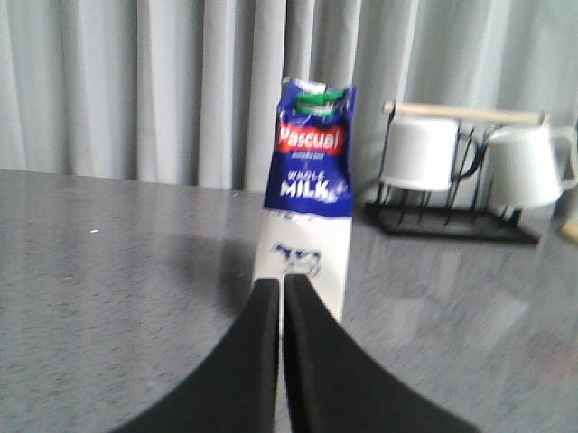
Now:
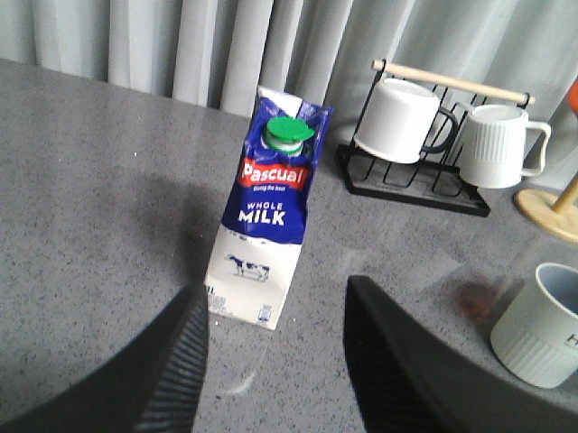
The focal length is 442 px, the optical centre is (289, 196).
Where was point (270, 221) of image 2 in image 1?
[313, 194]
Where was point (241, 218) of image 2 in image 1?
[283, 192]
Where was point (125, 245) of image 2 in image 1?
[163, 286]
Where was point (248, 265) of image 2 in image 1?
[298, 254]
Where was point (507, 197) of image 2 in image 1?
[552, 230]
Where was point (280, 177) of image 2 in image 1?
[317, 142]
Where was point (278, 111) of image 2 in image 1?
[306, 91]
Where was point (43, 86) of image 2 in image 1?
[77, 186]
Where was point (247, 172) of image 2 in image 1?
[283, 136]
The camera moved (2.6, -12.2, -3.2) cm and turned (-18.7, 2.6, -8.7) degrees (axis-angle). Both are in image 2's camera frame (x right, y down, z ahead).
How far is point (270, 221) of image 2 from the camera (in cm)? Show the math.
In image 1: (313, 194)
Lens distortion: small
Corrected for the turn = (313, 194) rotated by (18.7, -2.6, 8.7) degrees = (305, 47)
Parallax in y = 47 - 221 = -174 px
Pixels from centre = 47 - 196 = -149 px
Depth = (focal length * move down - pixels from centre * move ahead) / parallax = (442 * (-12.2) - (-149) * (-3.2)) / (-174) = (-5392.4 - 476.8) / (-174) = -5869.2 / (-174) = 33.7 cm
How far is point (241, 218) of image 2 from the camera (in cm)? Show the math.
In image 1: (283, 192)
Lens distortion: small
Corrected for the turn = (283, 192) rotated by (18.7, -2.6, 8.7) degrees = (274, 40)
Parallax in y = 40 - 218 = -178 px
Pixels from centre = 40 - 196 = -156 px
Depth = (focal length * move down - pixels from centre * move ahead) / parallax = (442 * (-12.2) - (-156) * (-3.2)) / (-178) = (-5392.4 - 499.2) / (-178) = -5891.6 / (-178) = 33.1 cm
